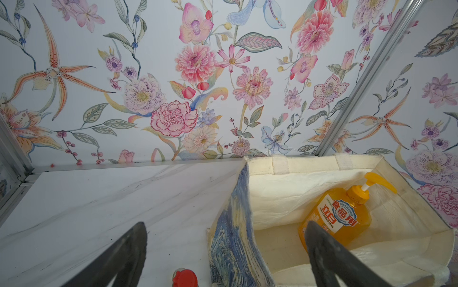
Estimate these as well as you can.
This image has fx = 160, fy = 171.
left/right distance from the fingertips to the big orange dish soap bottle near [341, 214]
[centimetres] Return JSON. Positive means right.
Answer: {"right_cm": 25}
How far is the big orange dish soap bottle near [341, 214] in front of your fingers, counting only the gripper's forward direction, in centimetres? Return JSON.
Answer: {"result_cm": 18}
